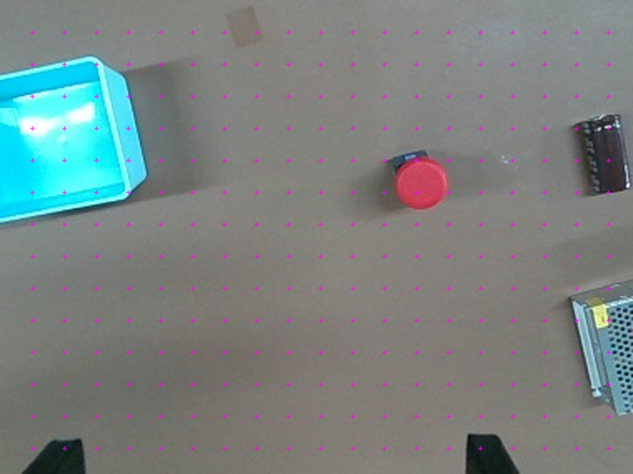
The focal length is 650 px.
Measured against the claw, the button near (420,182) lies right.
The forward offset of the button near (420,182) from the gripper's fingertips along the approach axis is 32.2 centimeters.
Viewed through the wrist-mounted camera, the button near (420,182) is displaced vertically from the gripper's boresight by 5.4 centimeters up.
